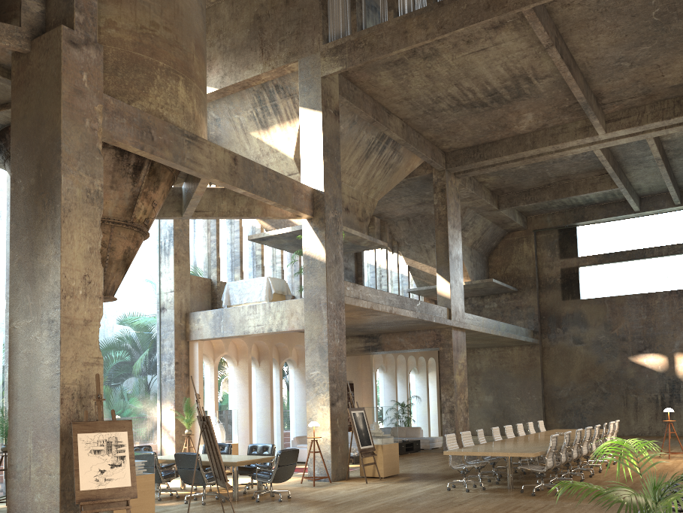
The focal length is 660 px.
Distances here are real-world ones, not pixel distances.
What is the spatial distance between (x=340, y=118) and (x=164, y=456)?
9.68m

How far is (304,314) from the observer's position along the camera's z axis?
14.4m

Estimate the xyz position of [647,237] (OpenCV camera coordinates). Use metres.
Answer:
(24.20, -1.42, 53.48)

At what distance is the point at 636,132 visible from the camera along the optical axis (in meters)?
18.9

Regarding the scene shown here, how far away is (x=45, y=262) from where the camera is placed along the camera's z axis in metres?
8.21

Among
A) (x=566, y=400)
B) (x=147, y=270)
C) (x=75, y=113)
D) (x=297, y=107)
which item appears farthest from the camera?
(x=147, y=270)

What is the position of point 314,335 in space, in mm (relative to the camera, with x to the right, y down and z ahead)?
(-583, 1707, 14152)

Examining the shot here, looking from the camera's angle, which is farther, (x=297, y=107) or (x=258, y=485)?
(x=297, y=107)

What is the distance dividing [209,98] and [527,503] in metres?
12.4

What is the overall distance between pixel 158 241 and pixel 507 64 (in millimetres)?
41362

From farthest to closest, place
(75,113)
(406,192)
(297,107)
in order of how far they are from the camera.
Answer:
(406,192), (297,107), (75,113)

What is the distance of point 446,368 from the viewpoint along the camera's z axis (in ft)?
66.1

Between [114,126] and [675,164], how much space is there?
19.6 metres

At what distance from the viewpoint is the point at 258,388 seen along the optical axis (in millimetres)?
19022

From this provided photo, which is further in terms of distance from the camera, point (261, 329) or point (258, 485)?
point (261, 329)

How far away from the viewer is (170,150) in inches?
441

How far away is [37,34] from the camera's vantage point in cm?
910

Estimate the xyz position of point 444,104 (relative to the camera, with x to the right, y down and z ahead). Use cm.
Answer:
(270, -392, 1814)

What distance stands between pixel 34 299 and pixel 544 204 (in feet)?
74.9

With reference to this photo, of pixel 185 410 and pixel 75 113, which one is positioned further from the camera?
pixel 185 410

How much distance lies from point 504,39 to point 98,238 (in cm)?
1030

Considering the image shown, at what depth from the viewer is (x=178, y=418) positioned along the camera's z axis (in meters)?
16.0

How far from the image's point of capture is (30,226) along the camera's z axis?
8.48 m
